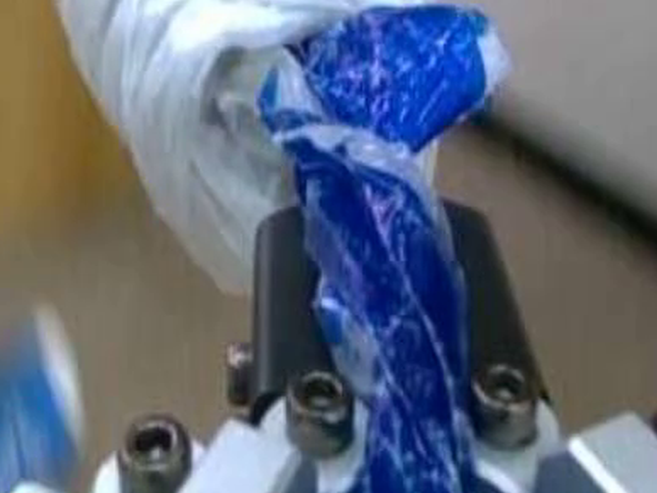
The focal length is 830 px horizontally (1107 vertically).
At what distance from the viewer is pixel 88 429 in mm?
463

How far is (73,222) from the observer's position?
1.947 ft

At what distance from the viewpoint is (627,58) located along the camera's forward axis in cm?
89.6

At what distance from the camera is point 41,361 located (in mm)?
475

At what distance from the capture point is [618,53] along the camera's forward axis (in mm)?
900

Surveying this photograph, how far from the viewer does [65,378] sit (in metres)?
0.477

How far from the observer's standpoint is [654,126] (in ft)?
2.937

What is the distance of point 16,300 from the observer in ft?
1.707

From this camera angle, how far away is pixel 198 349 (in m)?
0.537
